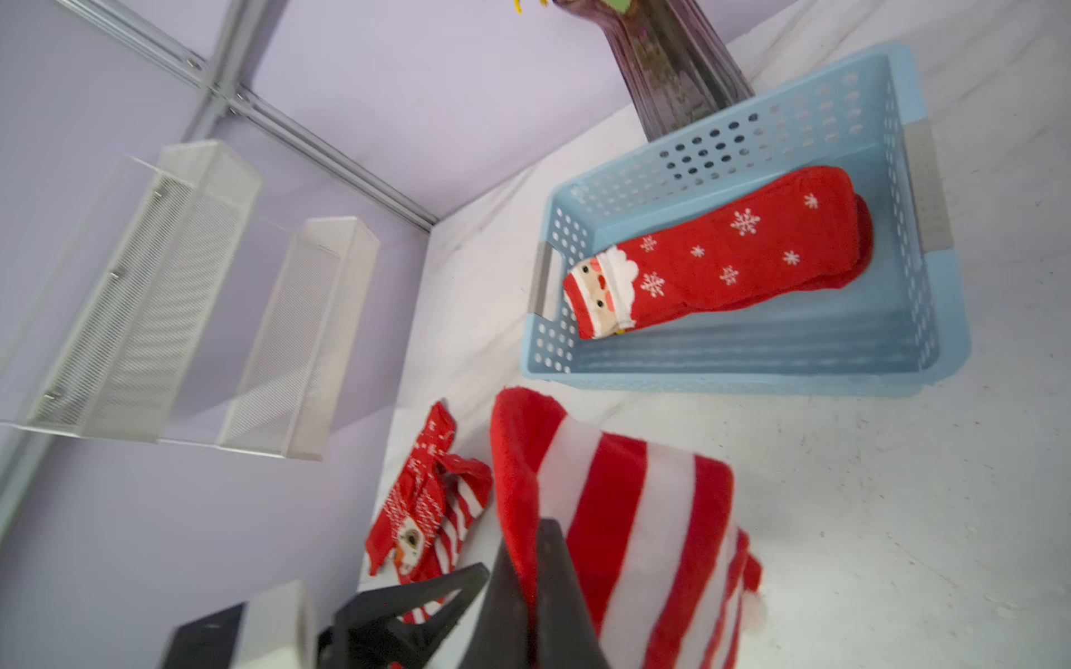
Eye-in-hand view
distance from camera to the fabric @ (790, 238)? Answer in a sentence.
=> From the viewpoint of this photo, the fabric @ (790, 238) is 30.0 cm away.
For my lab report, what is the width of the fabric @ (790, 238)? Answer in a sentence.
=> For the fabric @ (790, 238), the width is 8.5 cm.
Let me know the depth of the blue basket @ (876, 338). Answer in a sentence.
=> The depth of the blue basket @ (876, 338) is 26.3 cm.
